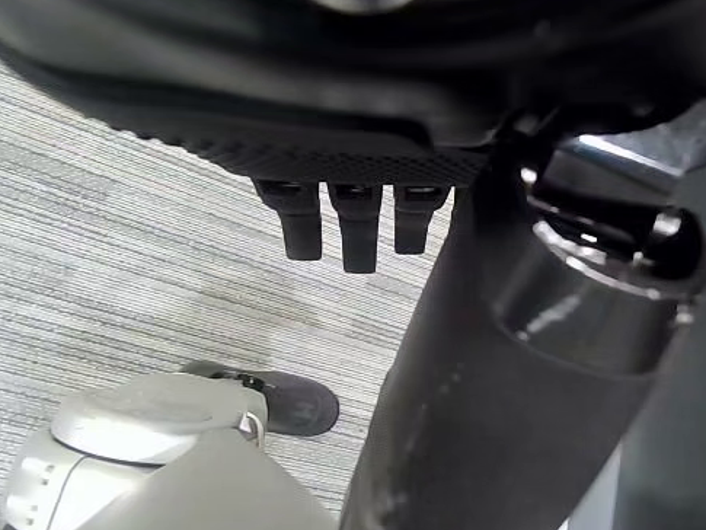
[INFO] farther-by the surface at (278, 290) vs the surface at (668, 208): 476 millimetres
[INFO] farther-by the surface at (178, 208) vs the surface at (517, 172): 464 millimetres
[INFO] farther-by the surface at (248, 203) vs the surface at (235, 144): 470 millimetres
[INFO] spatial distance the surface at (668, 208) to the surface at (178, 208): 526 millimetres
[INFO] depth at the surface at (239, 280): 527 millimetres
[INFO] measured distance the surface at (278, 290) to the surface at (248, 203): 109 millimetres
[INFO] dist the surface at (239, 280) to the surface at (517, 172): 493 millimetres
